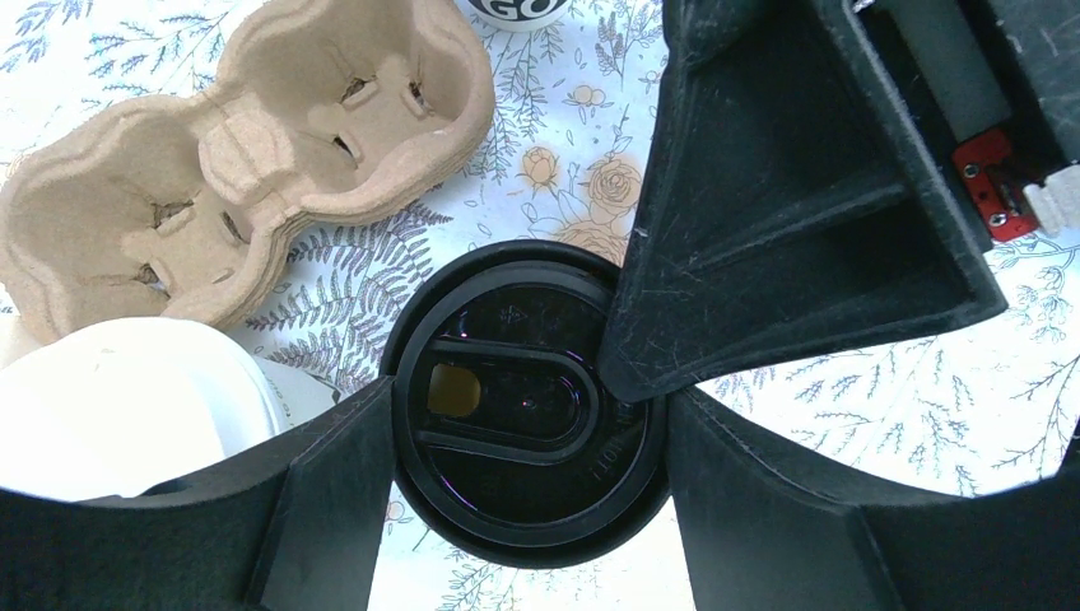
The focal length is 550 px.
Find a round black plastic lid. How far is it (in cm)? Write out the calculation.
Pixel: (534, 477)
Endpoints: (505, 243), (547, 566)
Size in the image = √((547 − 505)² + (566 − 243)²) = 326 px
Physical size ≈ 8.5 cm
Distance from the camera = focal length × physical size / size in the image = 550 × 8.5 / 326 = 14.3 cm
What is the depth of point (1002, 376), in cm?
25.6
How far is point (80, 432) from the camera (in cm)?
14.7
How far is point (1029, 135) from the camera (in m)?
0.09
